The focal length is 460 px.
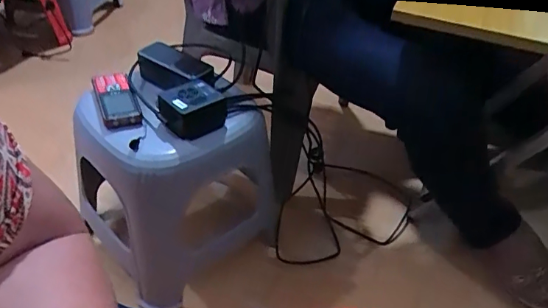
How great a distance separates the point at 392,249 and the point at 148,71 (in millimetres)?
587

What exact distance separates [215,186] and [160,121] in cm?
39.1

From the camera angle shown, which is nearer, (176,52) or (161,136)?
(161,136)

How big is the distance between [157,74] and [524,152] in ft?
2.162

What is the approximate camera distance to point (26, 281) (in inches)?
9.11

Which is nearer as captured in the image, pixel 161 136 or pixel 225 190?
pixel 161 136

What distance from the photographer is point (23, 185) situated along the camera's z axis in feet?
0.788

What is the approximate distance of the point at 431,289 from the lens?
0.842 m

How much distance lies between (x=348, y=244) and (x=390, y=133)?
1.616 feet

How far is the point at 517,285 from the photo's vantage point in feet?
2.777

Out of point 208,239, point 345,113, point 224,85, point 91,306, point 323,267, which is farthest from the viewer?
point 345,113

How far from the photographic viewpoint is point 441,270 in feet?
2.870

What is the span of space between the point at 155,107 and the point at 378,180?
59.4 cm

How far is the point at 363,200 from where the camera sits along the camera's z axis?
1.124m

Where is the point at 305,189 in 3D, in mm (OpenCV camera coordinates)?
(75, 84, 1114)

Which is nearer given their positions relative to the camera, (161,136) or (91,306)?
(91,306)

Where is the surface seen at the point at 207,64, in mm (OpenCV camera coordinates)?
(-108, -146, 756)

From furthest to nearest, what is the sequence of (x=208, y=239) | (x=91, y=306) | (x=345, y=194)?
1. (x=345, y=194)
2. (x=208, y=239)
3. (x=91, y=306)

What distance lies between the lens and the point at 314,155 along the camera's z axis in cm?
97.9

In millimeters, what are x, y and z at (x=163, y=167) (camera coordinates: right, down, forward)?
(-152, 19, 637)

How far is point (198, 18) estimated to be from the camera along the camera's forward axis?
824mm

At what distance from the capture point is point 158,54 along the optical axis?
74.7 cm

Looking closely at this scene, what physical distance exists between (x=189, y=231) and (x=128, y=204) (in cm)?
17.1
